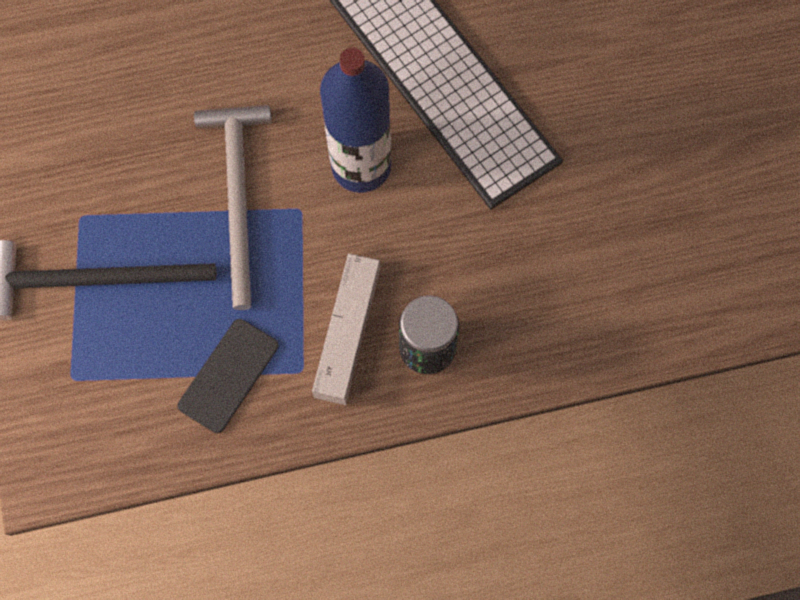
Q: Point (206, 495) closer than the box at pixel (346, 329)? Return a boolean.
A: false
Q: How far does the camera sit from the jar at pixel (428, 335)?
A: 1.46 meters
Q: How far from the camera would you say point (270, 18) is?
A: 1.74 meters
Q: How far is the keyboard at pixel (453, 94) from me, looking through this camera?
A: 1.68 meters
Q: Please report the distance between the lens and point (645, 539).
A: 2.38 meters
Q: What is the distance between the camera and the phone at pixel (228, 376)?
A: 1.56 meters
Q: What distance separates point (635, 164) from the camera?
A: 1.66 meters
